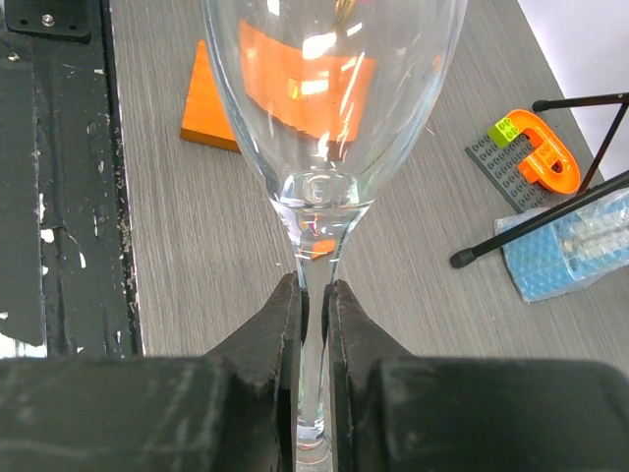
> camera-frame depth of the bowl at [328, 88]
Roughly 0.101 m
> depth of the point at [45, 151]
Roughly 0.375 m
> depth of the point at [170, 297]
Roughly 0.367 m
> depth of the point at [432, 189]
Roughly 0.527 m
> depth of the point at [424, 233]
Roughly 0.495 m
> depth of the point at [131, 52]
Roughly 0.445 m
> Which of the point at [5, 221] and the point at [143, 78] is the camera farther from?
The point at [143, 78]
